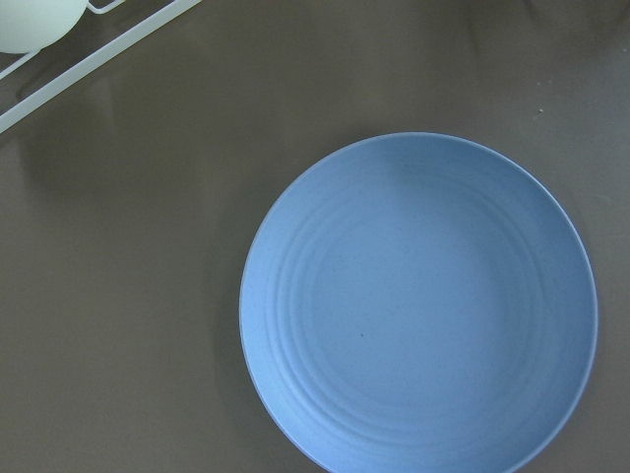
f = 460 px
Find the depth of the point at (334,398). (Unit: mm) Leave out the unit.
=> 304
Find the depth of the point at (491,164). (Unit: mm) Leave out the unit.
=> 310
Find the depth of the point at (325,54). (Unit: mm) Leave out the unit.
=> 331
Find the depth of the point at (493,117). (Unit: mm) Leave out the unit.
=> 328
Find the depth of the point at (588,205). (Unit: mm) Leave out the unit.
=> 324
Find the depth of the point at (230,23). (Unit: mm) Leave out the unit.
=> 333
